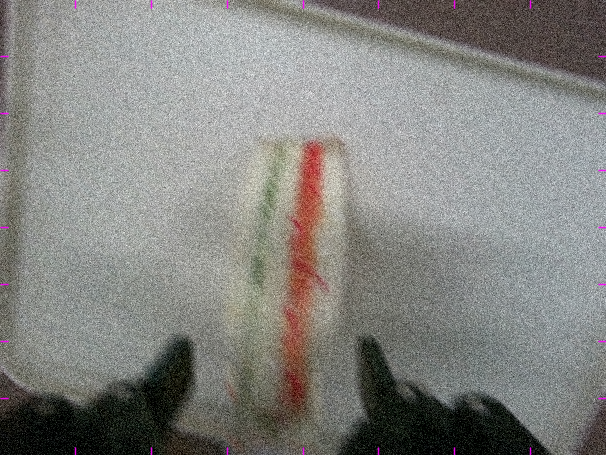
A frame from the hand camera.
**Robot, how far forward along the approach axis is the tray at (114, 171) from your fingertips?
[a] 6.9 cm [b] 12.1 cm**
a

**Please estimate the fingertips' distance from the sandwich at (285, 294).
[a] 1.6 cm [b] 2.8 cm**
b

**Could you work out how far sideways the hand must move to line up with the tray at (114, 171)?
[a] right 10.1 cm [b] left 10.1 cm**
b

